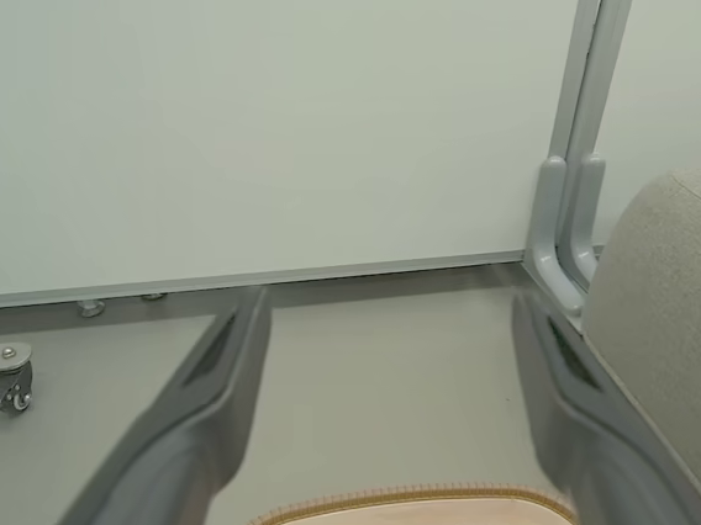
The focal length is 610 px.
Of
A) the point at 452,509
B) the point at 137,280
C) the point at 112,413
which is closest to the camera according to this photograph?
the point at 452,509

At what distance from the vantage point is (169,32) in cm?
69.6

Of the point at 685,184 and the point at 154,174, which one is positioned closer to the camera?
the point at 685,184

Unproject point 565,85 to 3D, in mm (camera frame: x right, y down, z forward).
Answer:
(297, -245, 826)

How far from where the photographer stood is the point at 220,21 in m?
0.699

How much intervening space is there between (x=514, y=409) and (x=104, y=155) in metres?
0.602

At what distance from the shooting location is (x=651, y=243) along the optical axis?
59.5 cm

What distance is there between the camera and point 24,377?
737mm

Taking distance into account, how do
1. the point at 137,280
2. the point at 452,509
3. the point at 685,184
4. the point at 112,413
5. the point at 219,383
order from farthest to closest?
the point at 137,280, the point at 112,413, the point at 685,184, the point at 452,509, the point at 219,383

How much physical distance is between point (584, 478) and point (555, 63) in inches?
32.69

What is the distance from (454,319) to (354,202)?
240 millimetres

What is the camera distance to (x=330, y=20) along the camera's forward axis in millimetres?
723

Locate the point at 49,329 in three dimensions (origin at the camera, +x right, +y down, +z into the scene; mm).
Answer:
(-435, 97, 887)

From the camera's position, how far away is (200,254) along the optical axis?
2.782 feet

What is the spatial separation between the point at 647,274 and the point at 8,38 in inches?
28.32

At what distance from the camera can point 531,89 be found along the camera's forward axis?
0.819 metres

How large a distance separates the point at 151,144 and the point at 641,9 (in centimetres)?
66.0

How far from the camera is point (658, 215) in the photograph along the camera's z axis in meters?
0.598

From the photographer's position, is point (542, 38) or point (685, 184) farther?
point (542, 38)

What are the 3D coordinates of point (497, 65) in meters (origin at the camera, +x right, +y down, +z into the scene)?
(0.195, -0.260, 0.793)

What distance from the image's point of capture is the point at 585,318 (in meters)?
0.716

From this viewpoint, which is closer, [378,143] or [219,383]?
[219,383]

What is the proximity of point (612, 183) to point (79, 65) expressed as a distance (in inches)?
29.64
